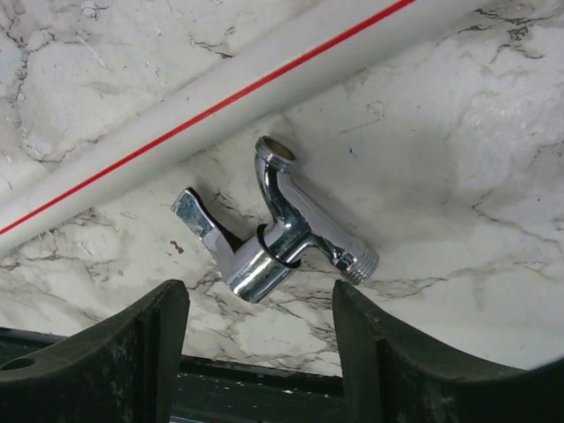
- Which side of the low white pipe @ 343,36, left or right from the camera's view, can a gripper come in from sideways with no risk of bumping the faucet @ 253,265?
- Right.
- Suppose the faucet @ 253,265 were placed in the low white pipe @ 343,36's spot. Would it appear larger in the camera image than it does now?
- Yes.
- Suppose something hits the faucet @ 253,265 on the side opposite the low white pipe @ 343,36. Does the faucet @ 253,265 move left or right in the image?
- Right.
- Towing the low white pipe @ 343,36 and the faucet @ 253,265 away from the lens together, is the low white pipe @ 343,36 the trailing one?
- Yes.
